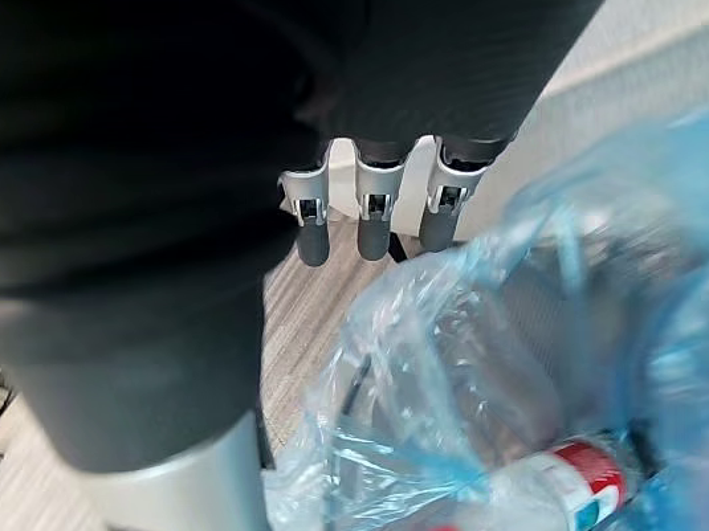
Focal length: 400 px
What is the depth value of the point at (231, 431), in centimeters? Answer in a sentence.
The camera sees the point at (231, 431) at a depth of 7 cm.

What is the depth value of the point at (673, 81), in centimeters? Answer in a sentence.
The camera sees the point at (673, 81) at a depth of 18 cm.

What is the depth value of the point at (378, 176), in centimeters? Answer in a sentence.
The camera sees the point at (378, 176) at a depth of 14 cm.

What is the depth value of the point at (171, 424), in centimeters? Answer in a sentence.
The camera sees the point at (171, 424) at a depth of 6 cm.

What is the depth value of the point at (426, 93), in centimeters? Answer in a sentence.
The camera sees the point at (426, 93) at a depth of 7 cm.

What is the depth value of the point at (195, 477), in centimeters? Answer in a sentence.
The camera sees the point at (195, 477) at a depth of 7 cm.

